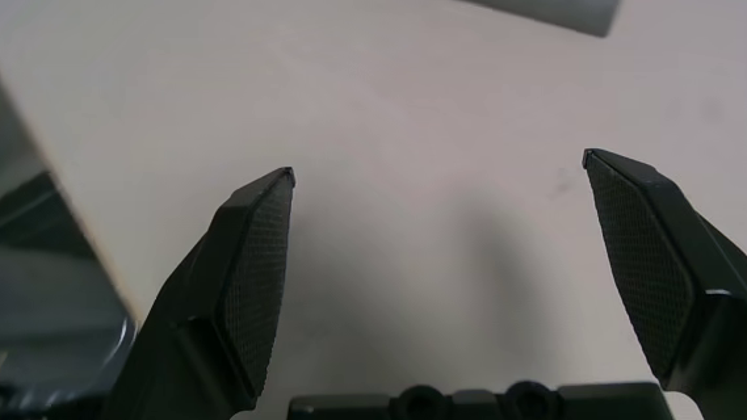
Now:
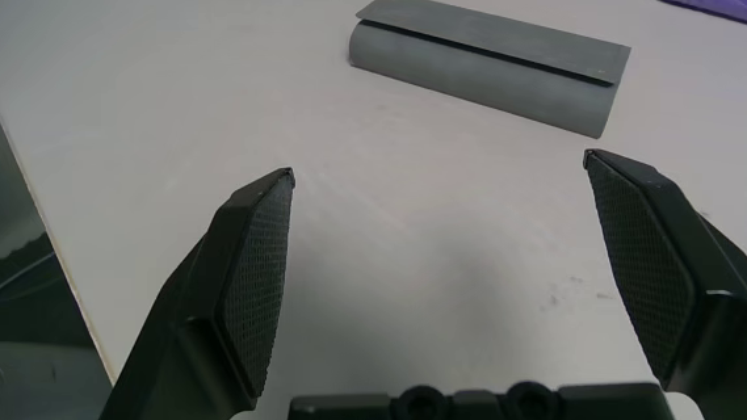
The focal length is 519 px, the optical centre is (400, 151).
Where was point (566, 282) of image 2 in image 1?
[578, 169]
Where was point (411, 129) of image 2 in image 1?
[412, 29]
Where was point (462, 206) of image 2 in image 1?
[469, 100]
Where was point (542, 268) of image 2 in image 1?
[553, 156]
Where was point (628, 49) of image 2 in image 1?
out of view
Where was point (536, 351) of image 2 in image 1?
[550, 232]
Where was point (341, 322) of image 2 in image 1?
[348, 208]
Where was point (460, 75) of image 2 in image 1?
out of view
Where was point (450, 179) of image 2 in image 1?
[455, 75]
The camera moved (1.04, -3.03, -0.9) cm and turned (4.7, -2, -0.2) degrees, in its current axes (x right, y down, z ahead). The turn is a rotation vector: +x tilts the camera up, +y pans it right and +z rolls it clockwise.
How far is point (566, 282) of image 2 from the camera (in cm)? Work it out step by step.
Same point in image 1: (578, 169)
Lens distortion: small
Corrected for the turn = (578, 169) rotated by (-4.7, 2, 0.2) degrees = (600, 213)
Shift in y = 213 - 282 = -69 px
Pixels from centre = 213 - 151 = 62 px
Depth = (focal length × move down - pixels from centre × move ahead) / shift = (519 × (-3.03) - 62 × (-0.9)) / (-69) = (-1572.57 - (-55.8)) / (-69) = -1516.77 / (-69) = 22.0 cm
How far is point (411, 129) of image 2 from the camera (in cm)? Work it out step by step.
Same point in image 1: (412, 29)
Lens distortion: small
Corrected for the turn = (412, 29) rotated by (-4.7, 2, 0.2) degrees = (430, 73)
Shift in y = 73 - 129 = -56 px
Pixels from centre = 73 - 151 = -78 px
Depth = (focal length × move down - pixels from centre × move ahead) / shift = (519 × (-3.03) - (-78) × (-0.9)) / (-56) = (-1572.57 - 70.2) / (-56) = -1642.77 / (-56) = 29.3 cm
